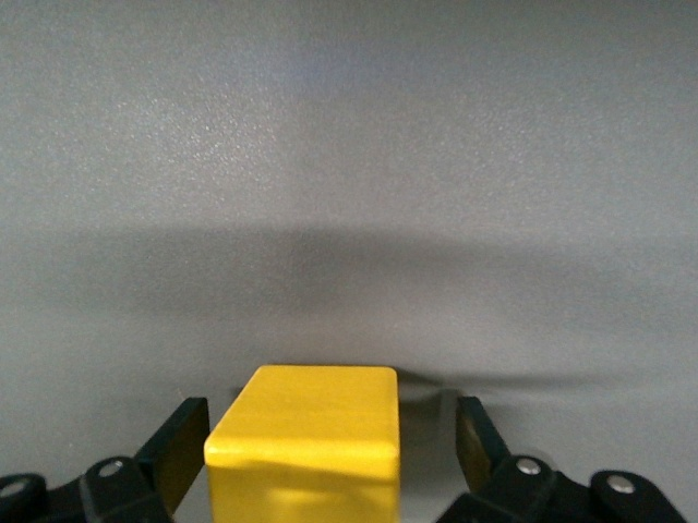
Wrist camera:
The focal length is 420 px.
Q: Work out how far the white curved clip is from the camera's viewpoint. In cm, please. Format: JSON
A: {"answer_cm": null}
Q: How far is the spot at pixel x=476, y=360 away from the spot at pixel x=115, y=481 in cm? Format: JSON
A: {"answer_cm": 11.3}
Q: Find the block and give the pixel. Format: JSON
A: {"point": [311, 437]}
